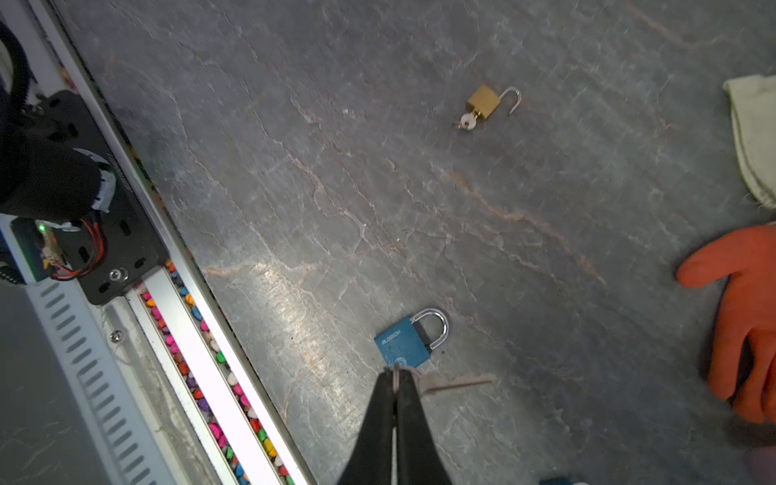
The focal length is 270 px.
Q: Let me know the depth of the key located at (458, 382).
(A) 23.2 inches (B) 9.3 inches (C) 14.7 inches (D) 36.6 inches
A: (B)
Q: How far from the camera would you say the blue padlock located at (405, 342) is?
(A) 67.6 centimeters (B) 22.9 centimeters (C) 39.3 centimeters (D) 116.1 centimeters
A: (B)
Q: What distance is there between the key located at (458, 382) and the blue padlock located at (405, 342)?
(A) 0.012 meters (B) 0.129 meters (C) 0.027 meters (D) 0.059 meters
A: (D)
